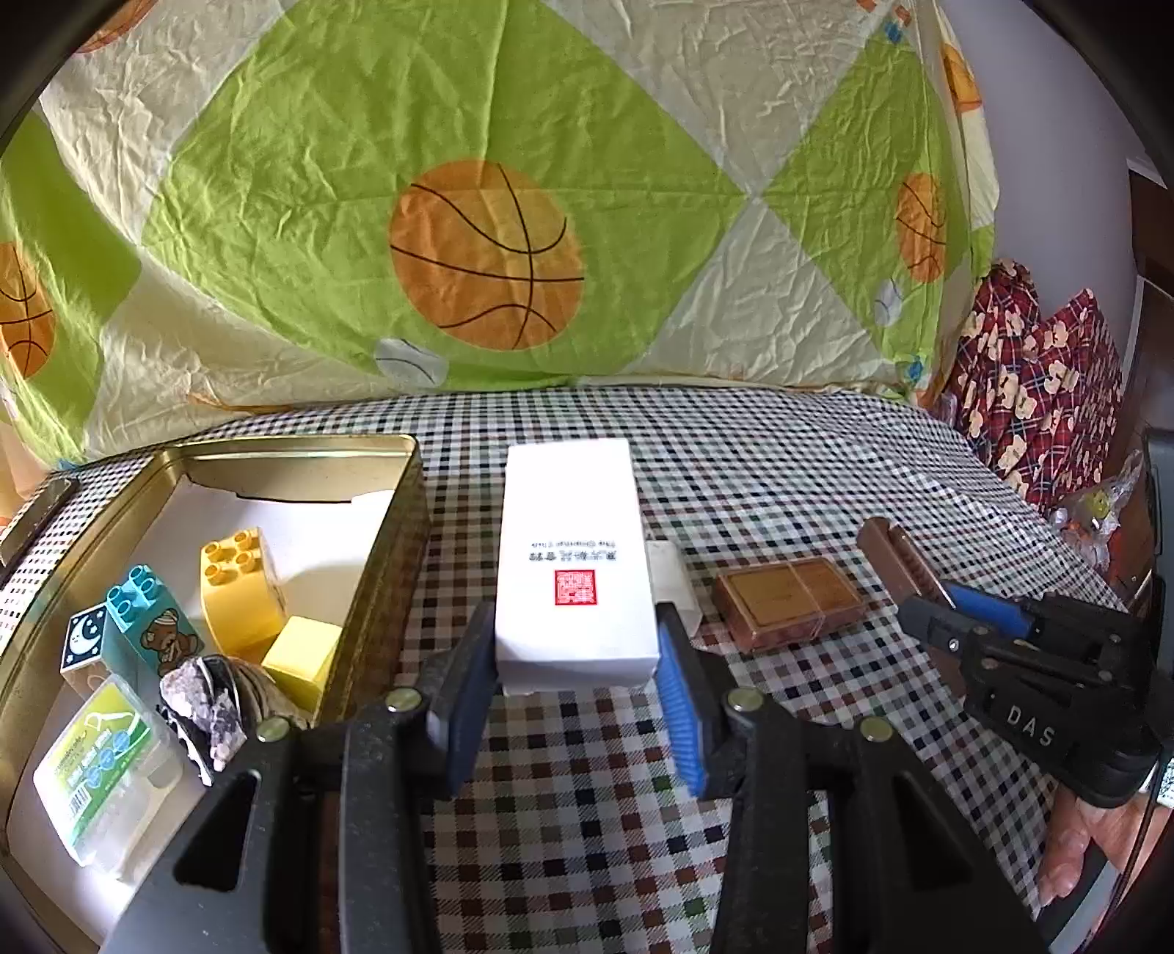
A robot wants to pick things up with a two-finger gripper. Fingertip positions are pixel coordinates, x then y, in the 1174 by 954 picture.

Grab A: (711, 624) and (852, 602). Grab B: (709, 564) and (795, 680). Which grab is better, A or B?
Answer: B

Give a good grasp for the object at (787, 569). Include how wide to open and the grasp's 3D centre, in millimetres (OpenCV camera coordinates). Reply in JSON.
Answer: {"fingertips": [[745, 565], [798, 669]], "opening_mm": 69, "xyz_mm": [95, 54, 199]}

